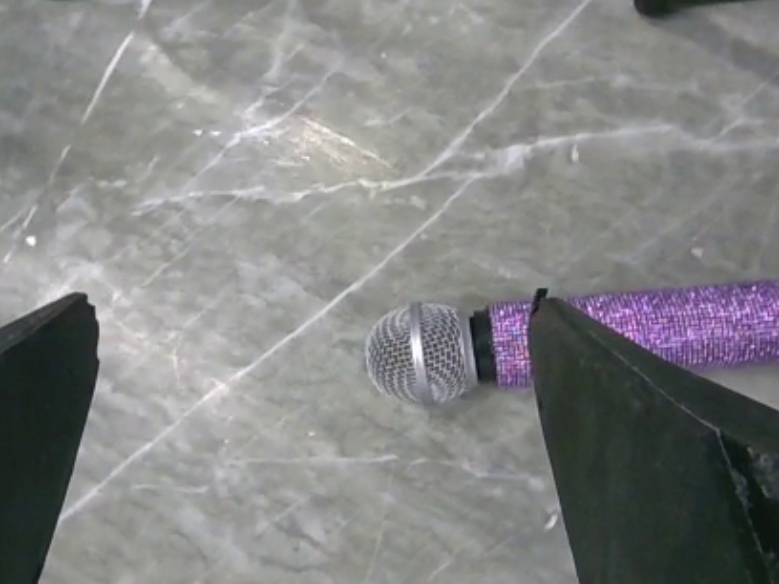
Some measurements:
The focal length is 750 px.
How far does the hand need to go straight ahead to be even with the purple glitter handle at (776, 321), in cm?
About 9.7 cm.
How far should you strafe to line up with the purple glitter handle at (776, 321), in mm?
From here, 198 mm right.
